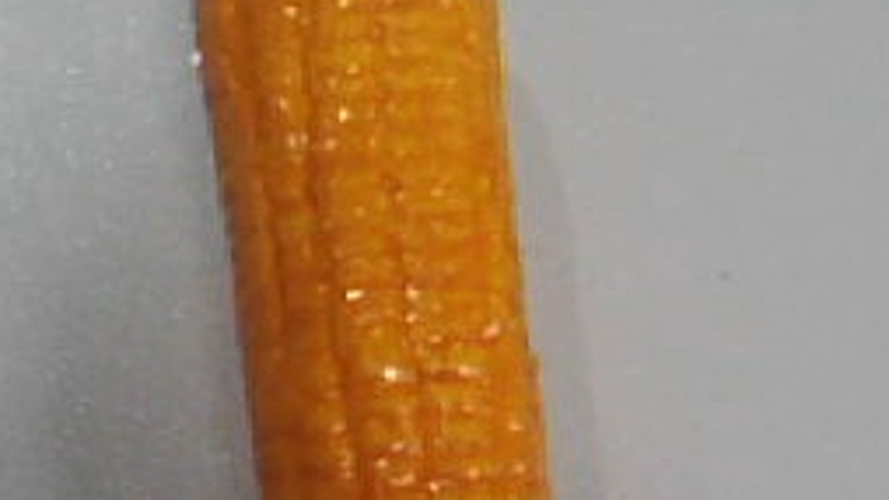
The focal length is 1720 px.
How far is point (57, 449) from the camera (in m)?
0.261
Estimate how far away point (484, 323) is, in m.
0.217
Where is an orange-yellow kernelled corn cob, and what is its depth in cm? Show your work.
Position in the image: (386, 281)
Edge pixels: (238, 317), (523, 285)
Span in pixels = √((523 − 238)² + (317 − 285)²) = 287 px
Real span ≈ 3.7 cm
Distance = focal length × real span ÷ span in pixels = 1720 × 3.7 ÷ 287 = 22.2 cm
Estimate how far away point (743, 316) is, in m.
0.258
